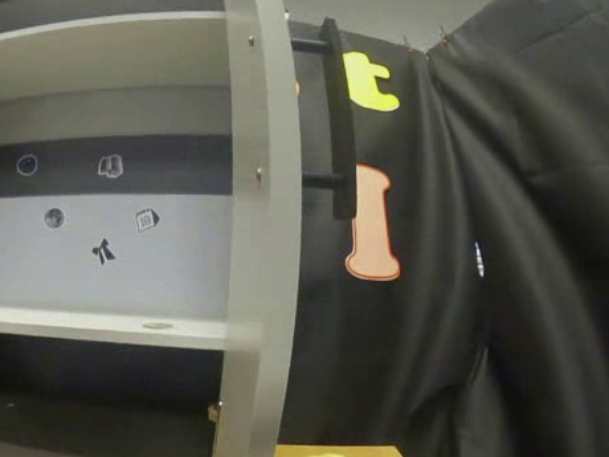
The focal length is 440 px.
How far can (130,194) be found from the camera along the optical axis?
29.46 inches

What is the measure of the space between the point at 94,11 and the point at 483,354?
3.987ft

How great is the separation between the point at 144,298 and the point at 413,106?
967 mm

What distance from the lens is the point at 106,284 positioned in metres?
0.719

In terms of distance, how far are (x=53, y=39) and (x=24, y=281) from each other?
1.733 feet

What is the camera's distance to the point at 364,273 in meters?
0.972

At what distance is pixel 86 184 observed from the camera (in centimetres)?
73.0

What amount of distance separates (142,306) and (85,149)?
1.216ft

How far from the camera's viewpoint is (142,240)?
744 mm

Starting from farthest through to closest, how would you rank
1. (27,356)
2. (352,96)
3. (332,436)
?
(352,96) > (332,436) > (27,356)

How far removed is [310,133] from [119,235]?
0.547 m

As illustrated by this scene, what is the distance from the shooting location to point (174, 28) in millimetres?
573

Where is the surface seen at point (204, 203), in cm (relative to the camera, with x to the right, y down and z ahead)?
(-18.3, -5.4, 77.9)

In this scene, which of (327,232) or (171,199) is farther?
(327,232)

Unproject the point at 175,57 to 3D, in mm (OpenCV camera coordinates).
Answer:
(-187, -347, 672)

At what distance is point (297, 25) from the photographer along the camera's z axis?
4.074 ft

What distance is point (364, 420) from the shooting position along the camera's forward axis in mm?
921

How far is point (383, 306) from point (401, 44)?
3.255 feet

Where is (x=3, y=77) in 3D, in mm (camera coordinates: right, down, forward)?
(-493, -355, 594)

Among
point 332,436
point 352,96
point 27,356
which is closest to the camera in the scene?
point 27,356

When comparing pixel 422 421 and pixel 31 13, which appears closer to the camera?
pixel 31 13

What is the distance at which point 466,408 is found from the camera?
93.1 cm
